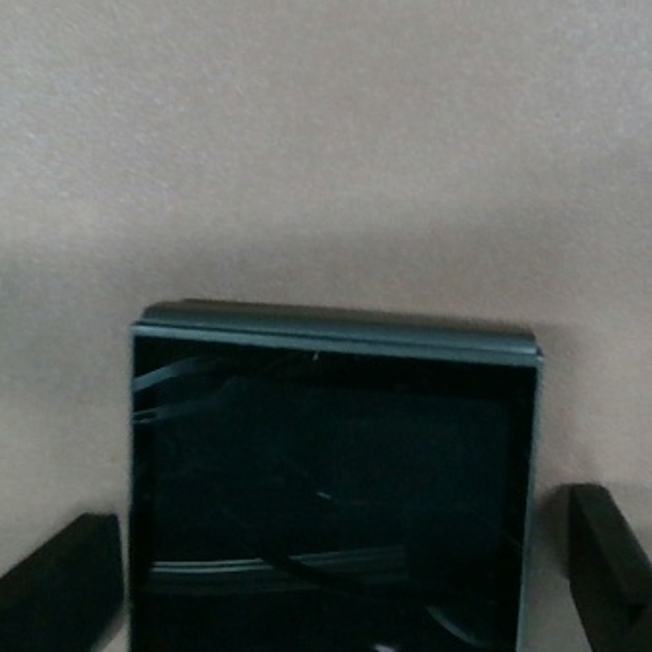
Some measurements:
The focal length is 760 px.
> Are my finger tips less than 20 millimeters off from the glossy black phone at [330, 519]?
no
